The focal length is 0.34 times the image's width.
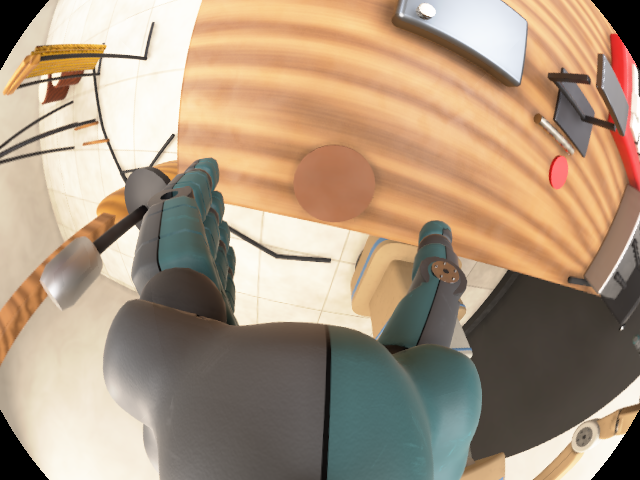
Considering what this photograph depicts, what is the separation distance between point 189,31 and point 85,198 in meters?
1.613

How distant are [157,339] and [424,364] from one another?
0.193 feet

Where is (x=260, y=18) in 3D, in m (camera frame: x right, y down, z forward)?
(-0.062, -0.230, 0.136)

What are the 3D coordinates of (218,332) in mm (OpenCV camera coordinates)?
(-20, 18, 37)

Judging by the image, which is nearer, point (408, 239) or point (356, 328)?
point (408, 239)

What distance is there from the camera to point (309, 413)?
21 mm

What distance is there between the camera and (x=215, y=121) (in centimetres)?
20.1

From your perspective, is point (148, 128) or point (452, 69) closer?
point (452, 69)

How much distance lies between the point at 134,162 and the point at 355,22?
4.710 feet

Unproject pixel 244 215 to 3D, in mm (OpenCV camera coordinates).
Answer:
(-397, -129, 1097)

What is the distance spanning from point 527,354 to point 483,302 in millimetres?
599

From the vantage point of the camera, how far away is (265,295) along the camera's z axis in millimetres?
1409

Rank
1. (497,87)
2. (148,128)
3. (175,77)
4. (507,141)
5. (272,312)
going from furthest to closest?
(272,312), (148,128), (175,77), (507,141), (497,87)

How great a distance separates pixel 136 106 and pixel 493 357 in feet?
9.621

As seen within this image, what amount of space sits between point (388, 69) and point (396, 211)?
0.162m

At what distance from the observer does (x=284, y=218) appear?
1.094 metres

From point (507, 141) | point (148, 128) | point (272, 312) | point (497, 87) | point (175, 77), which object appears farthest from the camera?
point (272, 312)

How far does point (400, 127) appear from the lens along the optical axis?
19.7 centimetres

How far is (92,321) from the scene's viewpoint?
3.682 feet

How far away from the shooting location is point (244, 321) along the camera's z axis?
5.252 feet

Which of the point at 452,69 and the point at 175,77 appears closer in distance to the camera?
the point at 452,69

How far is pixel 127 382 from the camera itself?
0.074 ft

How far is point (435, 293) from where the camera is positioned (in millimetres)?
96
